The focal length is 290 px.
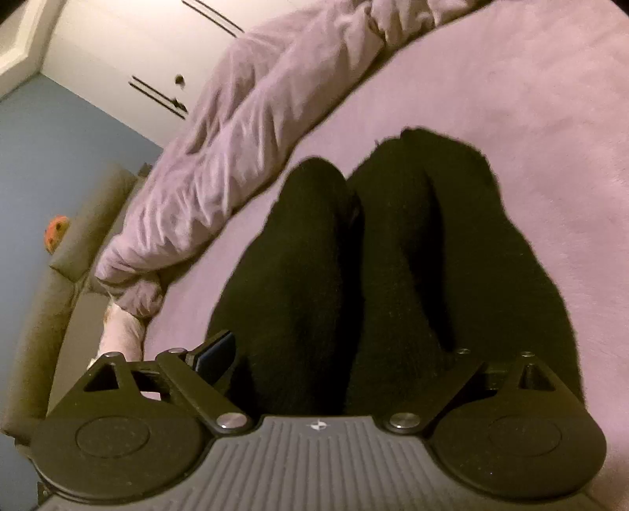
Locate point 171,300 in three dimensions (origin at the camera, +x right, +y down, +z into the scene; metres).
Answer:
(-0.414, 0.093, 0.744)

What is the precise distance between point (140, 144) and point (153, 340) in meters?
2.073

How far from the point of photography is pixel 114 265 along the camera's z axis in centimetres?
73.7

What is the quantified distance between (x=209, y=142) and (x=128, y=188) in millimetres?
1181

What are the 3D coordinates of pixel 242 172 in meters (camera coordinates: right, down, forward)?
(-0.157, -0.192, 0.566)

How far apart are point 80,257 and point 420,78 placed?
1650 millimetres

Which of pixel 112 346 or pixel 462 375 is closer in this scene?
pixel 462 375

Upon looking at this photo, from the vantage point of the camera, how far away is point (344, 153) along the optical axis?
0.391 m

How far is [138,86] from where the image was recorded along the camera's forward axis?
168.0 cm

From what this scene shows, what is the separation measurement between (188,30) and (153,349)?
6.764 feet

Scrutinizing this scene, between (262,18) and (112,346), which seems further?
(262,18)

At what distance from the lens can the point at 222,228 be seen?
660mm

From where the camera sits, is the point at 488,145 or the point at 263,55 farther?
the point at 263,55

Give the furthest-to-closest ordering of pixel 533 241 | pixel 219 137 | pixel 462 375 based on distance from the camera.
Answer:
pixel 219 137, pixel 533 241, pixel 462 375

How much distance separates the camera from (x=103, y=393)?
0.055 meters

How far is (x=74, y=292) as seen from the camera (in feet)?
3.701

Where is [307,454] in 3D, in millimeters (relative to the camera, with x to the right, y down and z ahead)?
(-2, 36, 48)

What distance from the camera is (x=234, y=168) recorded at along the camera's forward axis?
56.5 centimetres

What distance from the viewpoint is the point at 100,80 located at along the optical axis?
1.549 meters

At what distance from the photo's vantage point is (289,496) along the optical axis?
37 mm

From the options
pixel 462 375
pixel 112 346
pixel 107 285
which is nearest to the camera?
pixel 462 375

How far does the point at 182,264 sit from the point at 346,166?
637mm

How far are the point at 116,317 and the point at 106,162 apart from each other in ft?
5.293
